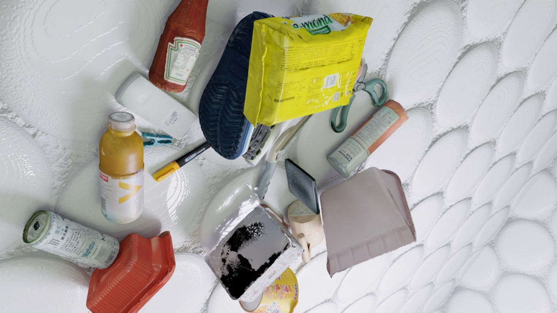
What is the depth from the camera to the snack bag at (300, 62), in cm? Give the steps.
Edges: (247, 69), (359, 69)
True span across the line of sight ≈ 17.5 cm
Span in the image = 359 − 247 = 112 px
Focal length ≈ 400 px
Depth = focal length × true span / span in the image = 400 × 17.5 / 112 = 62.5 cm
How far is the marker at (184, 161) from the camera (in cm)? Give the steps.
Edges: (154, 180), (209, 143)
True span across the line of sight ≈ 12.1 cm
Span in the image = √((209 − 154)² + (180 − 143)²) = 66 px
Depth = focal length × true span / span in the image = 400 × 12.1 / 66 = 73.3 cm
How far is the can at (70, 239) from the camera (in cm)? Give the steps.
Edges: (26, 222), (115, 259)
True span across the line of sight ≈ 16.0 cm
Span in the image = √((115 − 26)² + (259 − 222)²) = 96 px
Depth = focal length × true span / span in the image = 400 × 16.0 / 96 = 66.7 cm
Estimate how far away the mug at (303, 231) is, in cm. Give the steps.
Edges: (292, 202), (310, 260)
True span across the line of sight ≈ 15.2 cm
Span in the image = √((310 − 292)² + (260 − 202)²) = 61 px
Depth = focal length × true span / span in the image = 400 × 15.2 / 61 = 99.7 cm
